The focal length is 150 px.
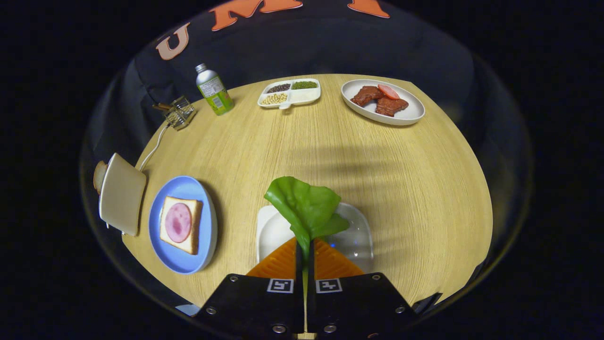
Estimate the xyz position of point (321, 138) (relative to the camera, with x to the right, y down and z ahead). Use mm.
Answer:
(26, -78, 267)

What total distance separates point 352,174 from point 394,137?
0.126 metres

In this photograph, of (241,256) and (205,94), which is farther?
(205,94)

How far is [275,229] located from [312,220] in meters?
0.068

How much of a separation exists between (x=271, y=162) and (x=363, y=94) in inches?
10.02

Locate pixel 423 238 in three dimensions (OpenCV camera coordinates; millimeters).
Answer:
(166, 101, 154)

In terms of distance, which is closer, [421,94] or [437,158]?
[437,158]

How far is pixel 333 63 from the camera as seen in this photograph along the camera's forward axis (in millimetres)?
416

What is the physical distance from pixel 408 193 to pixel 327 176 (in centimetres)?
12.9

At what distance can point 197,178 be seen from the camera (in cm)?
26.7

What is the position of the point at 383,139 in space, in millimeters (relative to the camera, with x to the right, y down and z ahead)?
(137, -76, 246)

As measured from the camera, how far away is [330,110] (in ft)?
0.991

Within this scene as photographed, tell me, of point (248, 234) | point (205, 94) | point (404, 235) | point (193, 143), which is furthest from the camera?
point (193, 143)

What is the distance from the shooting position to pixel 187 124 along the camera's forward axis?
0.390m

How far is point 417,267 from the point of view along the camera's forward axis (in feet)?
0.436

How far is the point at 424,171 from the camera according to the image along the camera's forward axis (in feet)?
0.674

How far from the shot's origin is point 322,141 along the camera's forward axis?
0.263m

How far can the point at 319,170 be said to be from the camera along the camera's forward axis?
0.235 m

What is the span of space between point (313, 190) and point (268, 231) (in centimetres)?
9.0

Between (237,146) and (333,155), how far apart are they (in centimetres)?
19.2

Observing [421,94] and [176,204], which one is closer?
[176,204]

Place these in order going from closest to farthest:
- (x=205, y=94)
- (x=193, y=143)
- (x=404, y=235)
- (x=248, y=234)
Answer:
1. (x=404, y=235)
2. (x=248, y=234)
3. (x=205, y=94)
4. (x=193, y=143)

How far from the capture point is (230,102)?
0.361 metres
